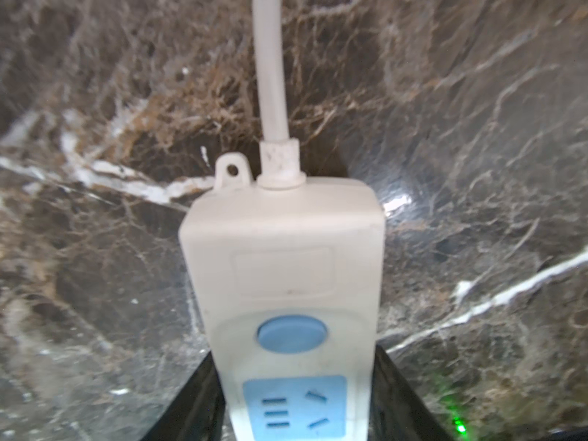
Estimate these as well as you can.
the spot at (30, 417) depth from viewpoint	14.6 centimetres
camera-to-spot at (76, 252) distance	10.5 centimetres
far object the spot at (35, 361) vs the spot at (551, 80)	The spot at (35, 361)
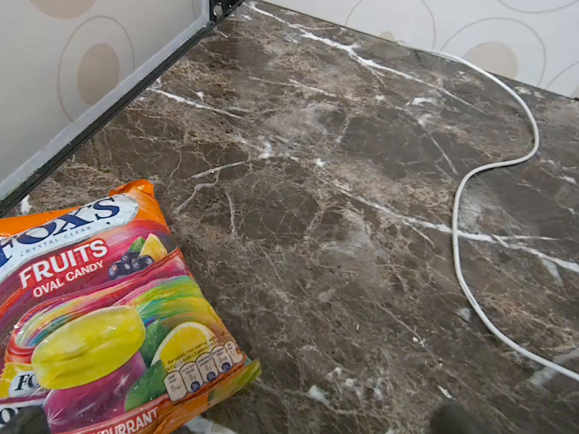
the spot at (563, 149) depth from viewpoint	35.9 centimetres
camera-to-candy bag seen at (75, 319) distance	17.9 centimetres
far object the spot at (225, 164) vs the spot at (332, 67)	The spot at (332, 67)
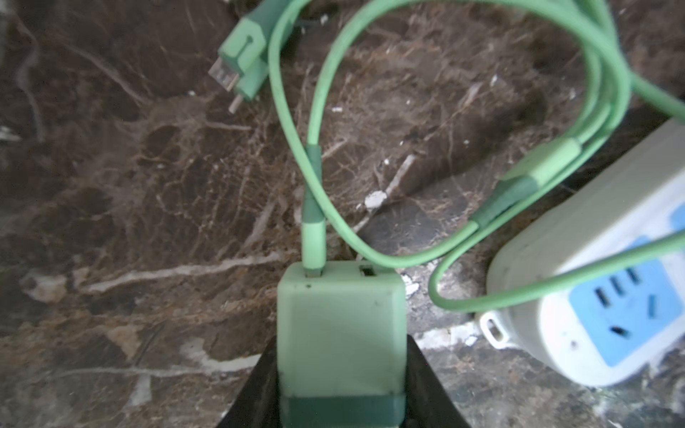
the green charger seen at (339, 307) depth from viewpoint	7.0 centimetres
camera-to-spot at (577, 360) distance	8.4 centimetres
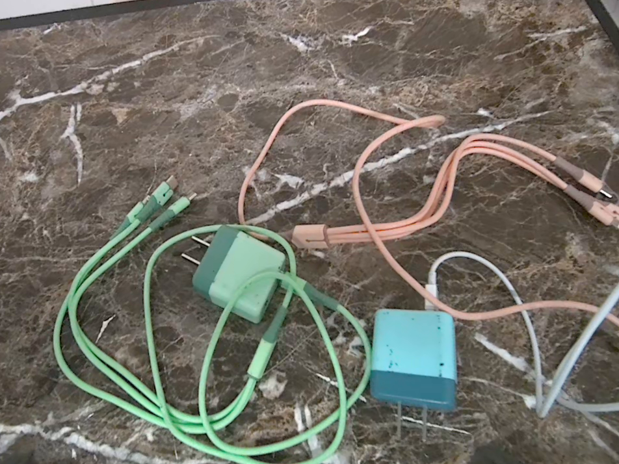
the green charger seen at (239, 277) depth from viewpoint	25.2 centimetres
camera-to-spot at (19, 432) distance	23.4 centimetres
